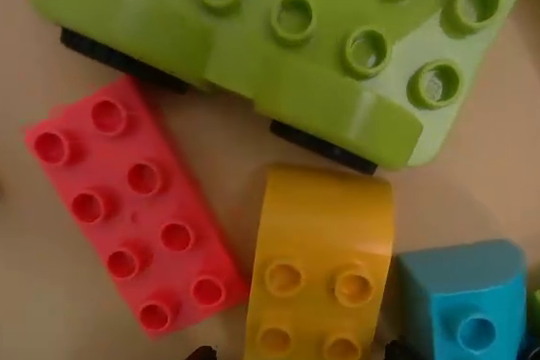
> What would you say the width of the red block at pixel [141, 208] is?
about 3.2cm
> Give an estimate of the overall length of the red block at pixel [141, 208].
about 6.3cm
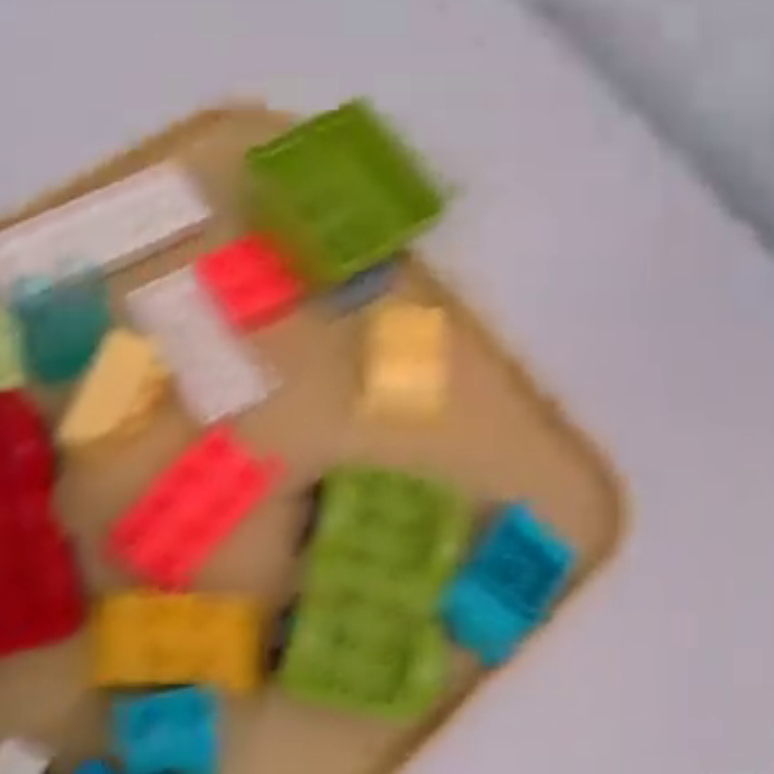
> What would you say the width of the smaller yellow-orange block at pixel [173, 642] is?
about 3.2cm
> Give an estimate of the overall length of the smaller yellow-orange block at pixel [173, 642].
about 6.1cm
